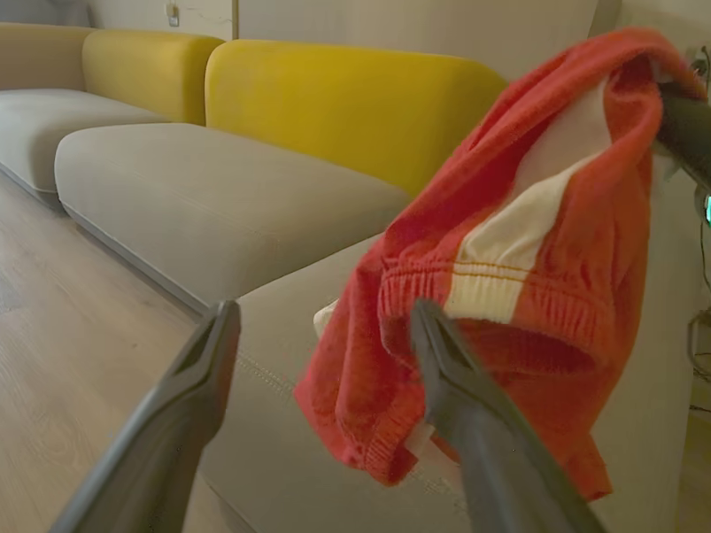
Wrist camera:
For this image, is the spot at (322, 103) less than 200 cm away from the camera? True or false? True
Looking at this photo, would you say the spot at (222, 528) is nearer to the camera than the spot at (340, 54)? True or false? True
How far off is the spot at (351, 505) from whoever took this picture? A rough figure will do. About 41 cm
Guess how far the spot at (231, 145) is from the lens. A rough figure will do. About 134 cm
closest to cam between the spot at (595, 25) and the spot at (685, 345)? The spot at (685, 345)
Let me check the distance from the spot at (222, 528) to the spot at (340, 54). A rough figure will do. About 122 cm
